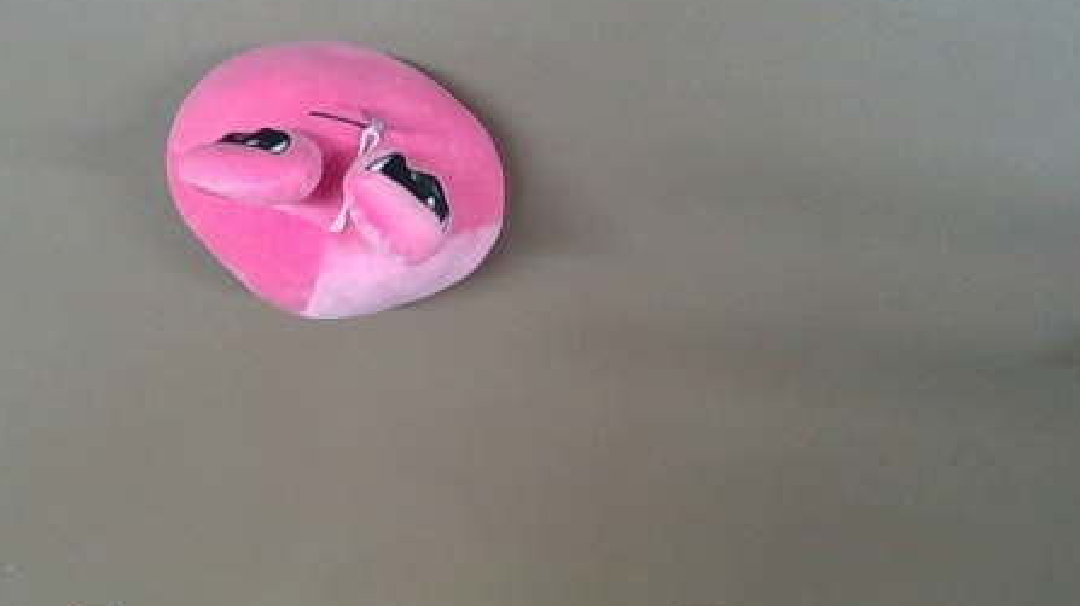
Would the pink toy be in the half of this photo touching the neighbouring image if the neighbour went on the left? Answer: yes
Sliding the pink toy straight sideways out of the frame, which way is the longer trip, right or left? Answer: right
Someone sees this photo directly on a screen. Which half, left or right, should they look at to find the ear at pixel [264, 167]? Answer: left
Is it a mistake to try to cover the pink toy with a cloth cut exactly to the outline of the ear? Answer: yes
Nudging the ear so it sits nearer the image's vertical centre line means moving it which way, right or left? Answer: right
